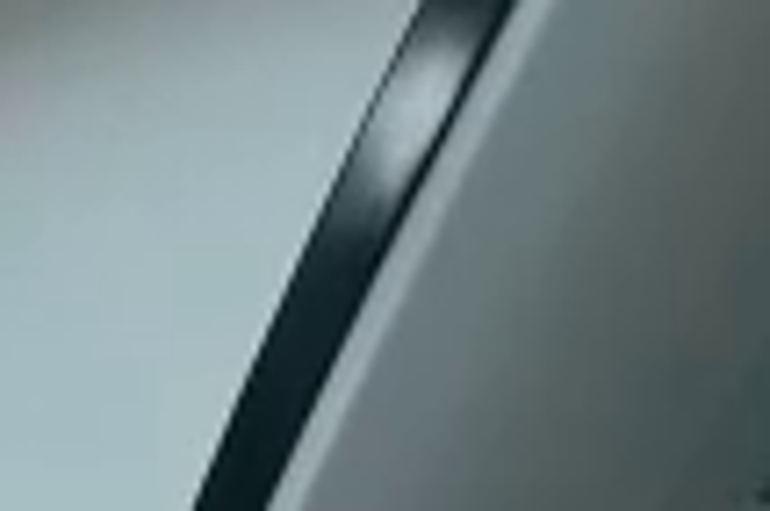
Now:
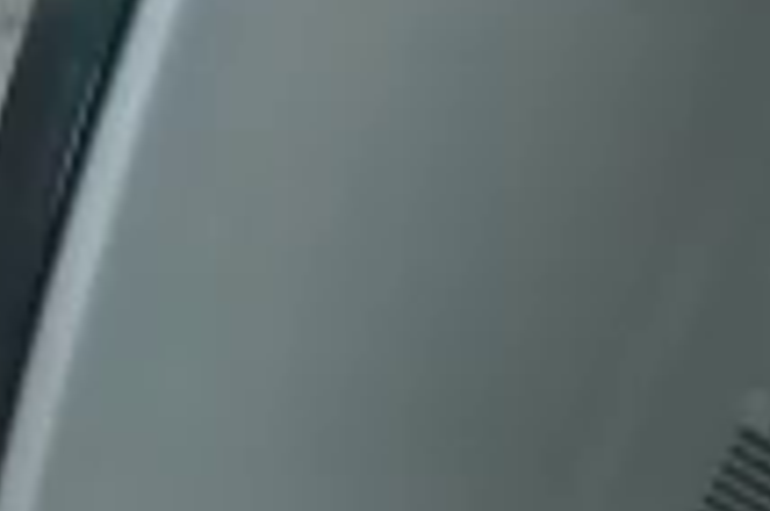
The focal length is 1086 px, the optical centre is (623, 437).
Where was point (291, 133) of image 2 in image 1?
[608, 66]
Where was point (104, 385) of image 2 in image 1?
[459, 225]
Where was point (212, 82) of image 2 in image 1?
[572, 26]
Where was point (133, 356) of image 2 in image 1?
[480, 207]
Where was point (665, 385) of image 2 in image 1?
out of view
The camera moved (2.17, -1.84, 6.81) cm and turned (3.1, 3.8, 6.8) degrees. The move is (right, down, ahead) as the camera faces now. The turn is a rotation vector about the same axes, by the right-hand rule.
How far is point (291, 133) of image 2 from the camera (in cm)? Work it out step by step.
In image 1: (608, 66)
Lens distortion: too large to triangulate
Estimated depth ~ 14.9 cm
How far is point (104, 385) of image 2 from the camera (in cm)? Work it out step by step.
In image 1: (459, 225)
Lens distortion: too large to triangulate
Estimated depth ~ 14.4 cm
